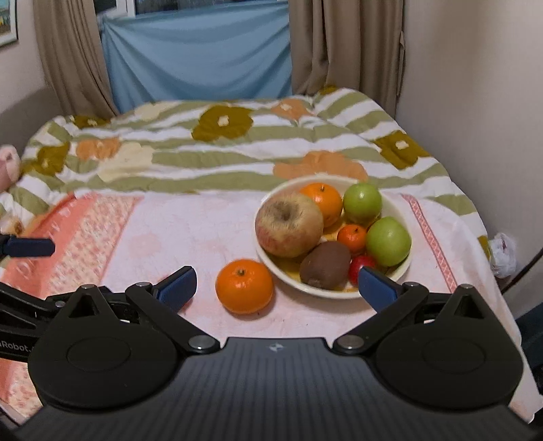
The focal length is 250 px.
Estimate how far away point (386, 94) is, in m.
1.259
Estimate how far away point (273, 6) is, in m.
1.071
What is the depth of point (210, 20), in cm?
110.6
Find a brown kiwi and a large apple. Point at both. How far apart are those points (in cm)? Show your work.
Brown kiwi: pixel (325, 268), depth: about 24.2 cm
Large apple: pixel (289, 222), depth: about 25.0 cm
Gap across the image: about 5.8 cm
Depth gap = 25.0 - 24.2 = 0.8 cm
Total distance = sqrt(gap across the image^2 + depth gap^2) = sqrt(5.8^2 + 0.8^2) = 5.9 cm
